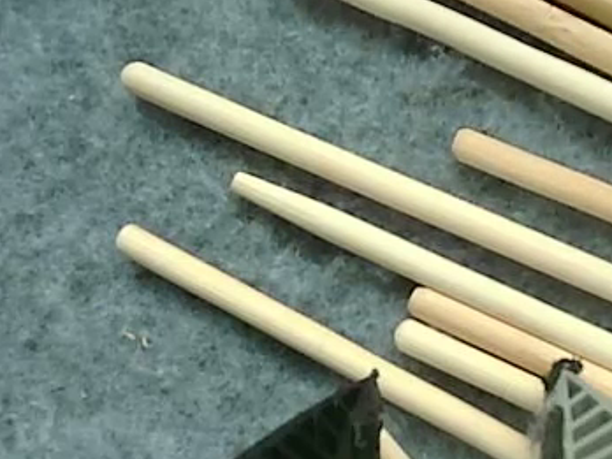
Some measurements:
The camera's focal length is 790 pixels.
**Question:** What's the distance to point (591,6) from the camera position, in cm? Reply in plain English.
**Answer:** The camera is separated from point (591,6) by 12.8 centimeters.

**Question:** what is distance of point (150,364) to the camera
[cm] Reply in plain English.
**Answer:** The depth of point (150,364) is 14.4 centimeters.

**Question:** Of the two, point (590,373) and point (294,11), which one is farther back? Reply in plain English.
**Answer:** Given point (590,373) and point (294,11), the farther one from the lens is point (294,11).

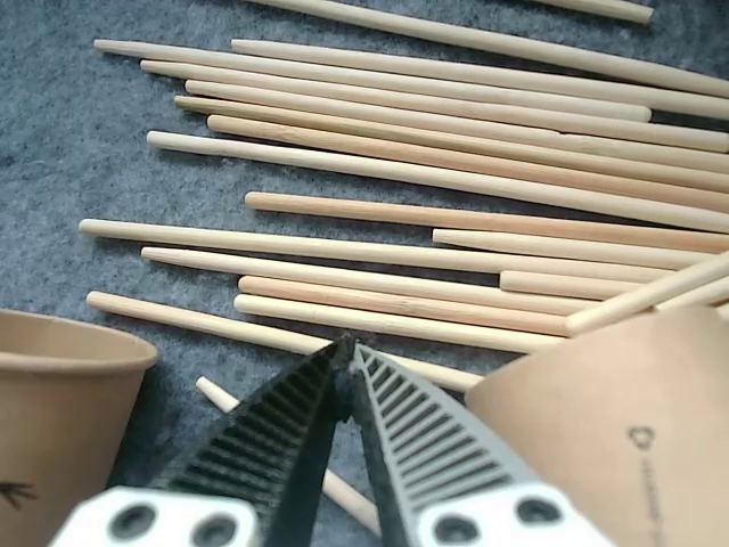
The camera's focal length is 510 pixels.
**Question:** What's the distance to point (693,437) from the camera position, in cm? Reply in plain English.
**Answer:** The camera is separated from point (693,437) by 7.9 centimeters.

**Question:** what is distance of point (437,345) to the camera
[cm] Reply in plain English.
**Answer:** The depth of point (437,345) is 14.9 centimeters.

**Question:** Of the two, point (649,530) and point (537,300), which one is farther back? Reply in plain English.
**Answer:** Given point (649,530) and point (537,300), the farther one from the lens is point (537,300).

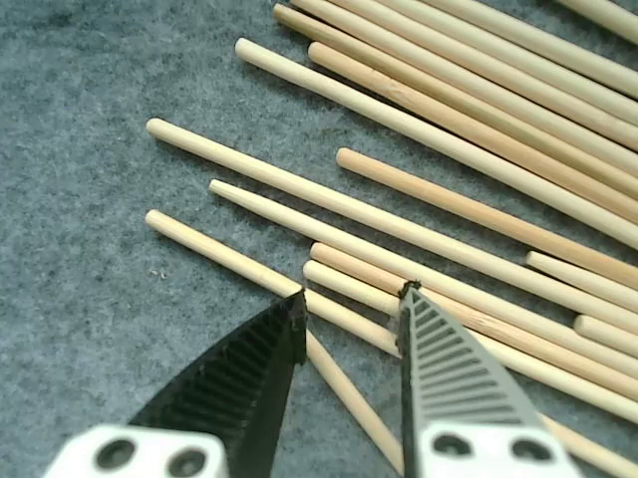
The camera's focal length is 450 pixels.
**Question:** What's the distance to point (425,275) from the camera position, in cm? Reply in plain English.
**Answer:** The camera is separated from point (425,275) by 12.9 centimeters.

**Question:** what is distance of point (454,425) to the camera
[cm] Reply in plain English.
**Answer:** The depth of point (454,425) is 7.2 centimeters.

